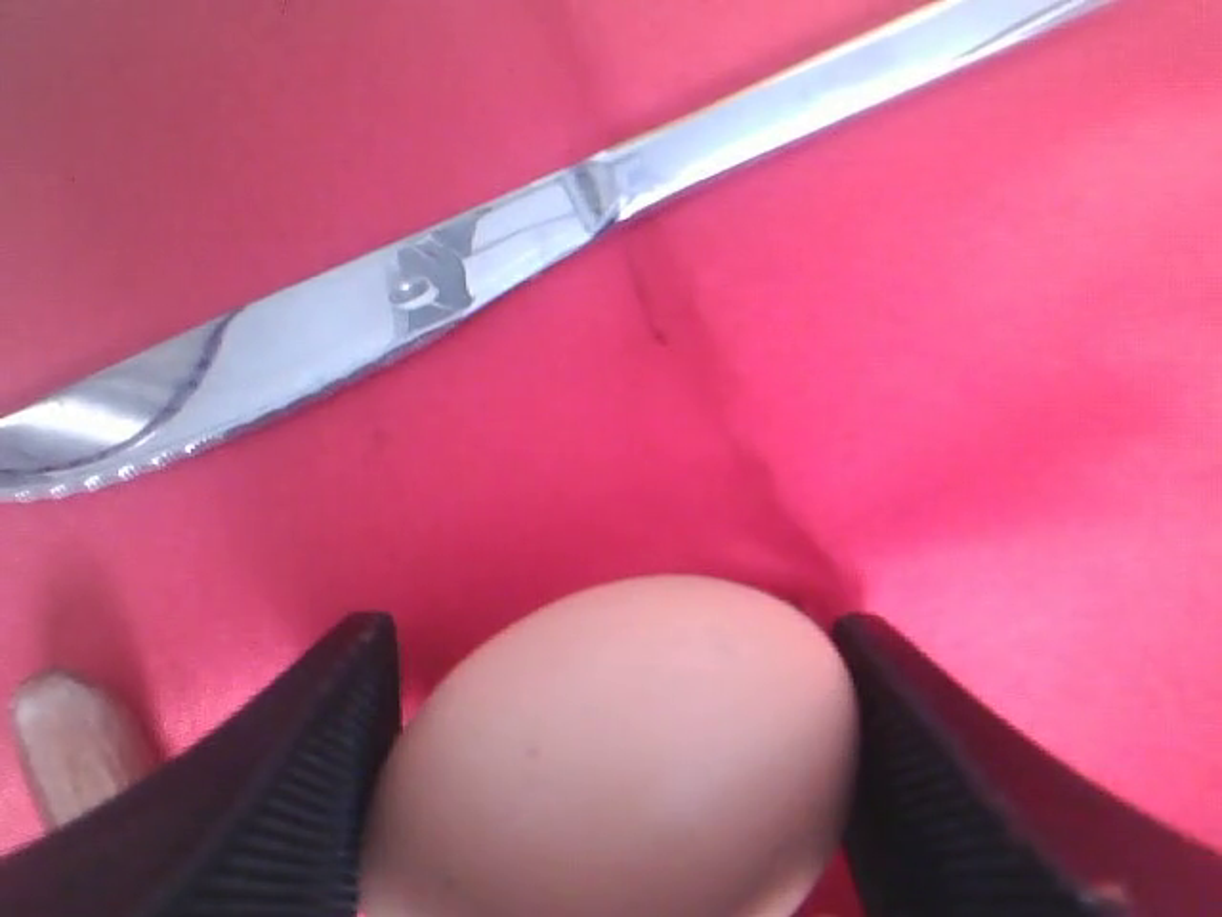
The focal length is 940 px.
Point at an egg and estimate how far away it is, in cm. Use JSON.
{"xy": [638, 753], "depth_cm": 9.0}
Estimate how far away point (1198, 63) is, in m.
0.135
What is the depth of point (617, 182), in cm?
13.4
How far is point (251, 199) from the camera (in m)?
0.138
